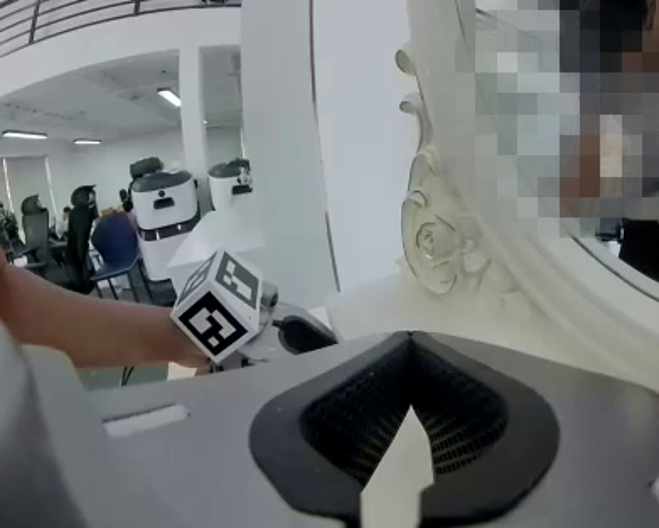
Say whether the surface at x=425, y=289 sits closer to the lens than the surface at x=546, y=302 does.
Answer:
No
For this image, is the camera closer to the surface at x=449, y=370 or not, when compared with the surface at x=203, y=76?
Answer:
Yes
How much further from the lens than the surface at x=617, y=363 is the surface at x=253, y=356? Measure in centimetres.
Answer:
Around 14.4 cm
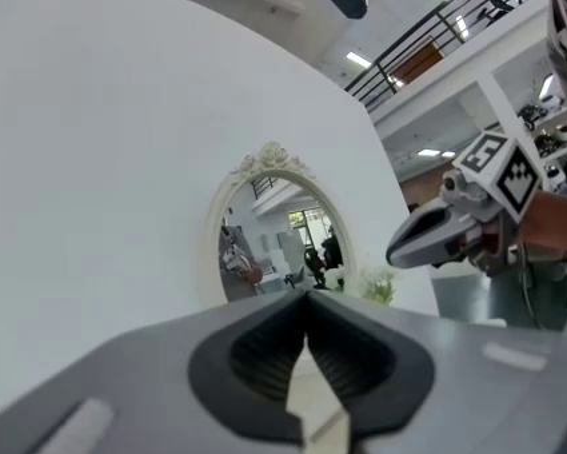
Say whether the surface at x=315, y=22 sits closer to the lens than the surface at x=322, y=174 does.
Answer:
No
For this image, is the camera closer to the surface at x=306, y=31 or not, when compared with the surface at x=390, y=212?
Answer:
No
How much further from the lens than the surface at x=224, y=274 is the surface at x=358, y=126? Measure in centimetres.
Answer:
Around 52.0 cm
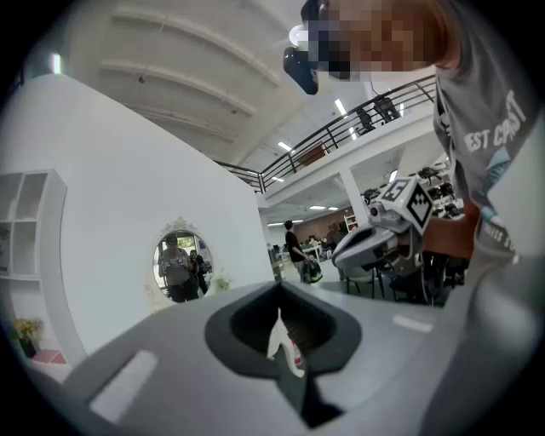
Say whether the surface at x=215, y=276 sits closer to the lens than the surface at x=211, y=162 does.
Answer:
Yes
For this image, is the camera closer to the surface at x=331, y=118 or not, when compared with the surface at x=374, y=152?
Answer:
No
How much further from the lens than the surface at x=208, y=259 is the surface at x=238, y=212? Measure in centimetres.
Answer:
Around 38.3 cm
